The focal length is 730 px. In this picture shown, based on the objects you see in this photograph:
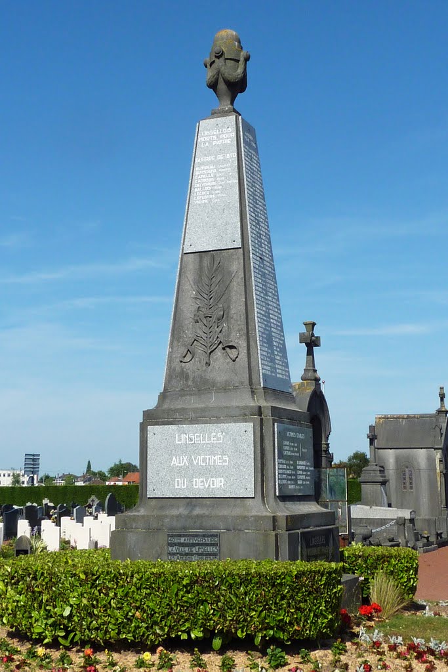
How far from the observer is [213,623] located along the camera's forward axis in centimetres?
723

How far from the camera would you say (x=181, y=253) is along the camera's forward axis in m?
10.5

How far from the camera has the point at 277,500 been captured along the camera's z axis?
902 centimetres

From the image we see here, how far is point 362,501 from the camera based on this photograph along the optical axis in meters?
29.8

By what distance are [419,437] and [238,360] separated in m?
27.1

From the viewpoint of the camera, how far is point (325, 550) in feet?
31.7

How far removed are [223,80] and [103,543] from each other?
42.9 ft

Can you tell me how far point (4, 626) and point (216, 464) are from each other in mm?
3178

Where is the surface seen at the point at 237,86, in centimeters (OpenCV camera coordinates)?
(20, -378, 1107)

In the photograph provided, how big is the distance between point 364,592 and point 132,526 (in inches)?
133

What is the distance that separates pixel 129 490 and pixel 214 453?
39904mm

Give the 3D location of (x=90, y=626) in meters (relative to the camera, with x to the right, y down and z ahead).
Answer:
(-1.37, 3.00, 7.52)

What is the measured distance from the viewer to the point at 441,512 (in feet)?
109

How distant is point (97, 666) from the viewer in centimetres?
712

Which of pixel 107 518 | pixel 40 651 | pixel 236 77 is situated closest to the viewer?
pixel 40 651

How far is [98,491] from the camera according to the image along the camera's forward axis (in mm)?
49500

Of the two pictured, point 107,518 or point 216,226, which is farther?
point 107,518

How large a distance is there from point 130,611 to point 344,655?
2229mm

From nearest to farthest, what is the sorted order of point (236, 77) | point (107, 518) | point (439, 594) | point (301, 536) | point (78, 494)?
point (301, 536) < point (236, 77) < point (439, 594) < point (107, 518) < point (78, 494)

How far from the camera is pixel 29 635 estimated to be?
795cm

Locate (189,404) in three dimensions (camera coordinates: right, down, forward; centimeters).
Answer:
(-45, 91, 970)

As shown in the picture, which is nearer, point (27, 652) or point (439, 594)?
point (27, 652)
